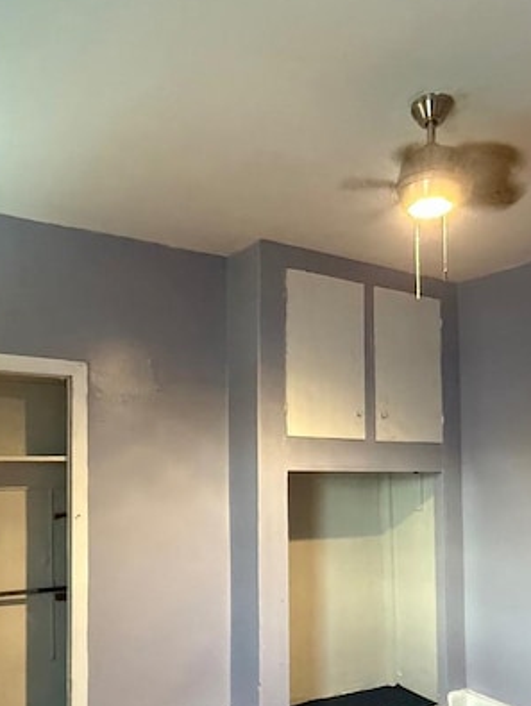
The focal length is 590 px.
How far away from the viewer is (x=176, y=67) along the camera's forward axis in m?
1.85

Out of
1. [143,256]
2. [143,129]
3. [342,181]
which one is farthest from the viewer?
[143,256]

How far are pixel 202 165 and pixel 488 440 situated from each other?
2.28 metres

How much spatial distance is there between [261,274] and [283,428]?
77 centimetres

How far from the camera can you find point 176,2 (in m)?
1.63

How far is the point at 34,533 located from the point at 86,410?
2.36ft

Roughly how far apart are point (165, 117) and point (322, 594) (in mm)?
2882

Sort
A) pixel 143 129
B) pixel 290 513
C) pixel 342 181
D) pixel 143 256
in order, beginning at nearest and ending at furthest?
pixel 143 129 → pixel 342 181 → pixel 143 256 → pixel 290 513

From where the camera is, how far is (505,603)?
3302mm

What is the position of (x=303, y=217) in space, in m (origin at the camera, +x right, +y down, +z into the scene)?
(0.15, -0.58, 2.88)

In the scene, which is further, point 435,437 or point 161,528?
point 435,437

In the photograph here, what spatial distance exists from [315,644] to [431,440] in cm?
146

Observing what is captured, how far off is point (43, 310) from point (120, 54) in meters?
1.30

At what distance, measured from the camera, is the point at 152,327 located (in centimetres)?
301

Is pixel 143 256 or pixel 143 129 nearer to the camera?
pixel 143 129

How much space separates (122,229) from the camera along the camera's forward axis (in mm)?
2932

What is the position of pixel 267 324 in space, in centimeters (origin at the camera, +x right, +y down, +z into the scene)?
(-1, -11, 304)

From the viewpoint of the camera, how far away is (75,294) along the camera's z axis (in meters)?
2.83

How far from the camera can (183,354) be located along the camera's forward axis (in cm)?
308

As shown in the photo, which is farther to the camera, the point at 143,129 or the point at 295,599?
the point at 295,599

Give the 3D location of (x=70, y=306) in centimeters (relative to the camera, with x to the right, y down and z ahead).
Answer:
(-94, -20, 281)

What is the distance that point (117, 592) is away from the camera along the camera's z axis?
2.64m

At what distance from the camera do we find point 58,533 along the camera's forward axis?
2856 millimetres
